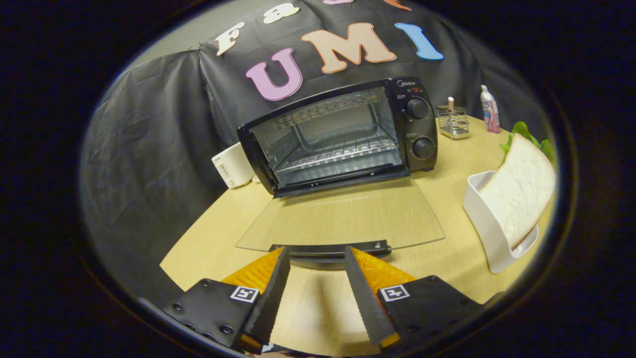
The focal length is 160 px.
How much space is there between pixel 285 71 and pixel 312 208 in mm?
742

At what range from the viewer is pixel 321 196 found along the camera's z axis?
322 mm

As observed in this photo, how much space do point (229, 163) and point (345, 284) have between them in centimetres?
57.1

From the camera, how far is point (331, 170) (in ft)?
1.14

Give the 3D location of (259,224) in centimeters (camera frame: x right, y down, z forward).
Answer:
(-12.6, 9.0, 30.1)

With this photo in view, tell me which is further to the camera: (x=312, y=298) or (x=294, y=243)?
(x=294, y=243)

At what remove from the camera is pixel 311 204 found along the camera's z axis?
0.31 m

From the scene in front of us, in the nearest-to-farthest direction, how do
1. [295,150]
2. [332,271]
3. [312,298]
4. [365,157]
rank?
[312,298]
[332,271]
[365,157]
[295,150]

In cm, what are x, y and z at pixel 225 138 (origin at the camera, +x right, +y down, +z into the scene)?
(-58.9, -32.7, 82.8)

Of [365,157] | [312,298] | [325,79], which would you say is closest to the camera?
[312,298]

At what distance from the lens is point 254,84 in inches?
25.43

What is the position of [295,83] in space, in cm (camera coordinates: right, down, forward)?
(-12.5, -54.7, 61.2)

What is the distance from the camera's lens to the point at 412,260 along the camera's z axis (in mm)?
142

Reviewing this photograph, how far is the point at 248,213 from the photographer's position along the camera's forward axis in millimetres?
358

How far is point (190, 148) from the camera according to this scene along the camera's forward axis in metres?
0.63

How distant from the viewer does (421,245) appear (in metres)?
0.15

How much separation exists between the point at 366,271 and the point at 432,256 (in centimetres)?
10.3

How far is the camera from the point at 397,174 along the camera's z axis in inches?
10.23

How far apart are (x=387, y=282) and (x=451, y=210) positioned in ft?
0.57

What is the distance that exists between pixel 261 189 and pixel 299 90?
55.6cm

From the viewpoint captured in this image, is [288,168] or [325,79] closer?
[288,168]

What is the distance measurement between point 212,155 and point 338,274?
93.8 centimetres

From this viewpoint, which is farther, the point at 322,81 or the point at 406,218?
the point at 322,81
